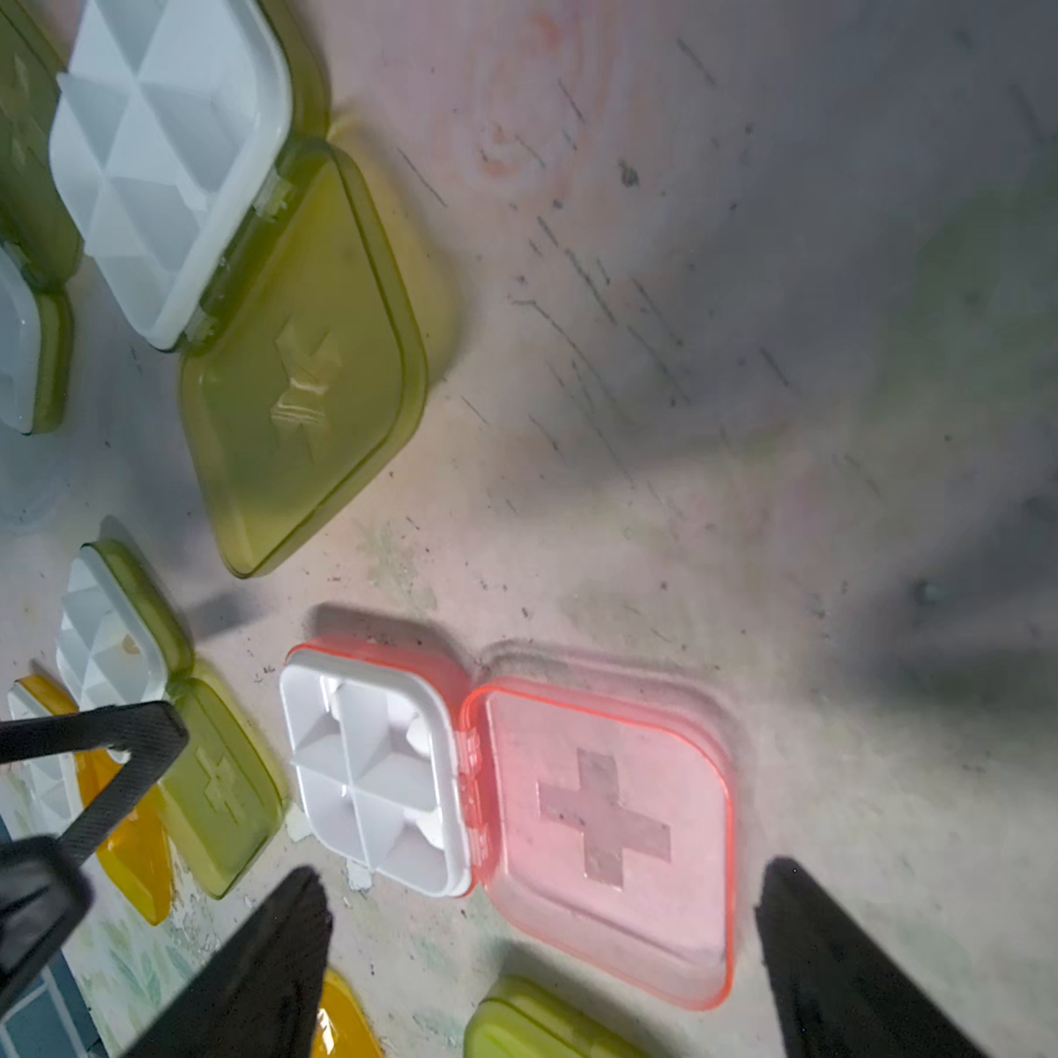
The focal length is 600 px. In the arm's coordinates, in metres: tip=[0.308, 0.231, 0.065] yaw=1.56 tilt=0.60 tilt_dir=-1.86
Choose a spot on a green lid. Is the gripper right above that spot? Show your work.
Green lid: at (524, 1023)
Spot straight below the gripper: (656, 721)
Offset right in the picture ≈ -0.029 m
Offset up in the picture ≈ -0.099 m
Picture right, in the arm's axes = (cos(yaw), sin(yaw)) = (cos(1.56), sin(1.56)) = (0.011, 1.000)
Picture up, in the arm's axes = (-sin(yaw), cos(yaw)) = (-1.000, 0.011)
Move = offset right * picture right + offset up * picture up = -0.029 * (0.011, 1.000) + (-0.099) * (-1.000, 0.011) = (0.099, -0.030) m
Goal = tip + move = (0.308, 0.231) + (0.099, -0.030) = (0.407, 0.201) m
Distance to move = sqrt(0.099^2 + (-0.030)^2) = 0.103 m
Lined up (within 0.02 m)? 0.103 >= 0.02, so no
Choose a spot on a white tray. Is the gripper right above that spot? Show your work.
White tray: at (365, 714)
Spot straight below the gripper: (656, 721)
Offset right in the picture ≈ -0.077 m
Offset up in the picture ≈ -0.016 m
Picture right, in the arm's axes = (cos(yaw), sin(yaw)) = (cos(1.56), sin(1.56)) = (0.011, 1.000)
Picture up, in the arm's axes = (-sin(yaw), cos(yaw)) = (-1.000, 0.011)
Move = offset right * picture right + offset up * picture up = -0.077 * (0.011, 1.000) + (-0.016) * (-1.000, 0.011) = (0.015, -0.077) m
Goal = tip + move = (0.308, 0.231) + (0.015, -0.077) = (0.323, 0.154) m
Distance to move = sqrt(0.015^2 + (-0.077)^2) = 0.078 m
Lined up (within 0.02 m)? 0.078 >= 0.02, so no
